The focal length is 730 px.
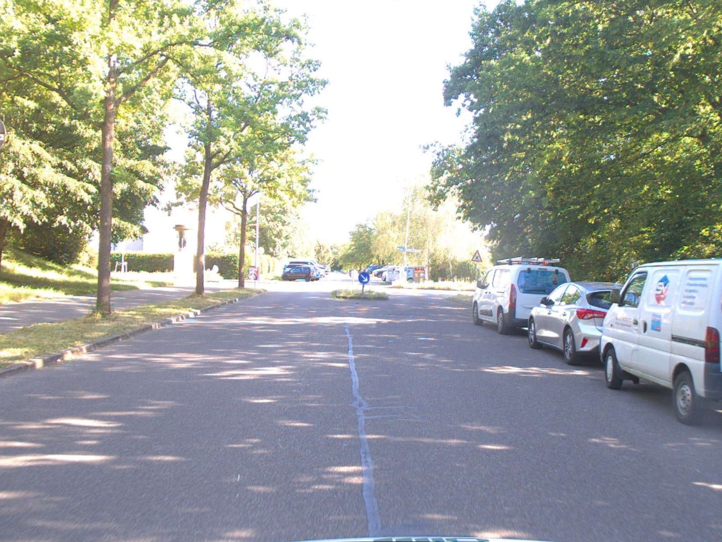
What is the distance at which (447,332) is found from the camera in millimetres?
18414

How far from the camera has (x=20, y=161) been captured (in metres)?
24.8

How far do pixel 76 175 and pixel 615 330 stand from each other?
79.8ft

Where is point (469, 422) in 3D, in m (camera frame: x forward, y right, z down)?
(7.36, 1.11, 1.47)

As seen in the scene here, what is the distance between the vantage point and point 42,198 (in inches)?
940

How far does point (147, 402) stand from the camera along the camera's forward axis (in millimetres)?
8544

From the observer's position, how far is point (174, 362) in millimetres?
12182

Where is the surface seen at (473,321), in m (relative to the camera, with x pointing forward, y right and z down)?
(22.88, 3.55, 1.52)

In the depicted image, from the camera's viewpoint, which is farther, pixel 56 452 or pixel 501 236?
pixel 501 236

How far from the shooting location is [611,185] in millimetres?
19041

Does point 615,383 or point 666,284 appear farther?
point 615,383

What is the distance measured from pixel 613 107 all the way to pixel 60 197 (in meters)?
19.4

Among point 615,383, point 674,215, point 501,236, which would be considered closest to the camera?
point 615,383

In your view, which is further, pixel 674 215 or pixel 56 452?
pixel 674 215

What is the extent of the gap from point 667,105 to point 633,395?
7674mm

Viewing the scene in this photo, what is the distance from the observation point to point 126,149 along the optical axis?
28429mm

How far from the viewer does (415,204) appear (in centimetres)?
7341

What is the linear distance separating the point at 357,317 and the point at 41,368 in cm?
1267

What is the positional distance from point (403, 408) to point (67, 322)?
12.8 metres

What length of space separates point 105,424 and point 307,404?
2127mm

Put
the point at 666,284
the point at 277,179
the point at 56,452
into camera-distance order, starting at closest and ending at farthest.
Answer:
the point at 56,452 → the point at 666,284 → the point at 277,179

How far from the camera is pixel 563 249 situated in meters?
24.3

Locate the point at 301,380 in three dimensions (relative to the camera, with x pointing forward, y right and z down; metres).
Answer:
(10.20, -0.82, 1.45)
